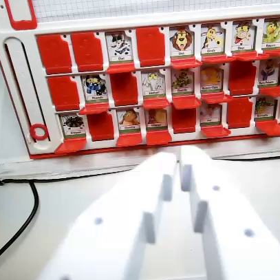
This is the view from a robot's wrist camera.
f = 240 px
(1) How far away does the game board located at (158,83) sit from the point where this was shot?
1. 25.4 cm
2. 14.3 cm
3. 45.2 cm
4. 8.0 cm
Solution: 1.
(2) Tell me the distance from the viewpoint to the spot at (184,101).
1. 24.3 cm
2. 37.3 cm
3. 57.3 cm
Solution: 1.
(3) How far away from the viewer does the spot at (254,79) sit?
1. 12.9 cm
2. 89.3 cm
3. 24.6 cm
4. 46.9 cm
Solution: 3.
